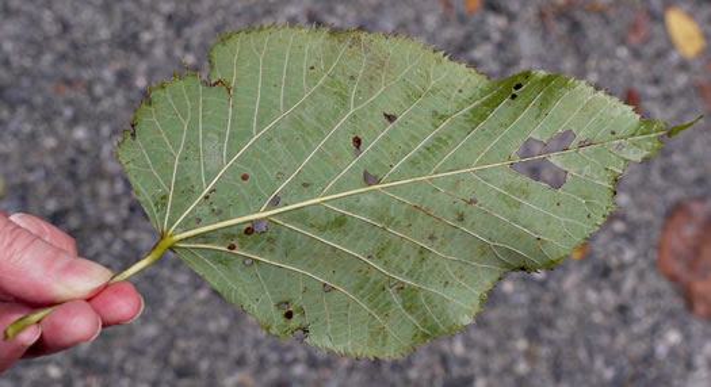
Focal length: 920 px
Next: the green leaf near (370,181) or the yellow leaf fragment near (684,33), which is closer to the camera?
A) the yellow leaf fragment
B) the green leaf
B
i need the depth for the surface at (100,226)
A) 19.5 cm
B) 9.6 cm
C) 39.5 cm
C
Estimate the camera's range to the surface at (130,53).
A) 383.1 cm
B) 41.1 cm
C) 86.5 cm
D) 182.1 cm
B
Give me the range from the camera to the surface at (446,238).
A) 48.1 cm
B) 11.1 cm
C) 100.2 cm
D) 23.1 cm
D
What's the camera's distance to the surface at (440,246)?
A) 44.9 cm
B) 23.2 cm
B
